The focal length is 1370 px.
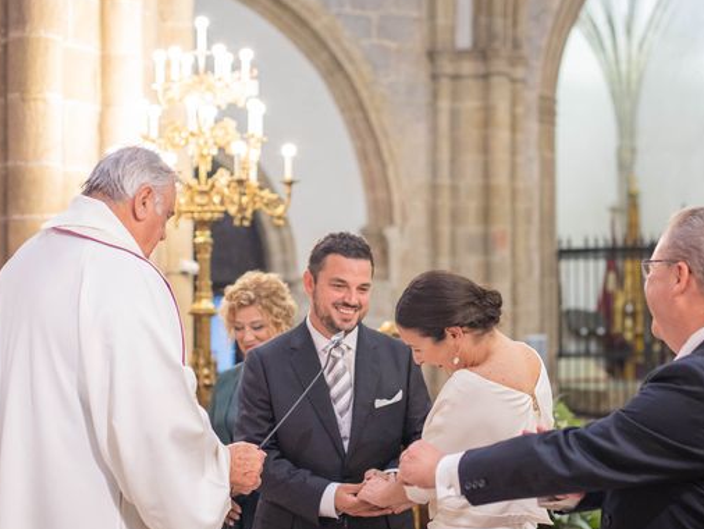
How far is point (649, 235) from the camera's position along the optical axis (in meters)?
21.2

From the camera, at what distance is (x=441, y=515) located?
10.8 ft

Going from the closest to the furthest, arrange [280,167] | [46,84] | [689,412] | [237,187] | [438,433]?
[689,412] < [438,433] < [46,84] < [237,187] < [280,167]

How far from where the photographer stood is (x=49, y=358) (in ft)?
10.4

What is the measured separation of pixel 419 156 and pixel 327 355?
10.0 meters

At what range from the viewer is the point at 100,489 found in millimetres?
3158

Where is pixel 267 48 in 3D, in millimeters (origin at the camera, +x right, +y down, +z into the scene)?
(-819, -2105, 13365)

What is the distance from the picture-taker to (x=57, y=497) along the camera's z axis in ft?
10.3

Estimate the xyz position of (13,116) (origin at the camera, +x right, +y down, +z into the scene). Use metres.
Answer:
(-1.40, -0.61, 5.70)

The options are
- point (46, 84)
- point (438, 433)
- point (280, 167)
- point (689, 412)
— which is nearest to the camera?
point (689, 412)

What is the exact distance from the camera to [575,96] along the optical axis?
21239mm

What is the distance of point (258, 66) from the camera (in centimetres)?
1336

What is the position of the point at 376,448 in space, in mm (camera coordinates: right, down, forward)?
(67, 505, 3763)

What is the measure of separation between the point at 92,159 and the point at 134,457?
3.07 meters

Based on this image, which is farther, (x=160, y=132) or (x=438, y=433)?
(x=160, y=132)

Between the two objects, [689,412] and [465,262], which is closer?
[689,412]

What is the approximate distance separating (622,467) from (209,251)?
5132mm

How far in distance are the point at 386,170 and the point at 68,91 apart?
25.9 ft

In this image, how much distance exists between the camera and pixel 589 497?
9.70 ft

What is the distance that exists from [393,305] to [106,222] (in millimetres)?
9986

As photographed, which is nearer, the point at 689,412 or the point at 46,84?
the point at 689,412

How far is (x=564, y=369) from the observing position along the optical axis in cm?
1652

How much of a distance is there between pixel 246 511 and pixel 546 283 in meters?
10.6
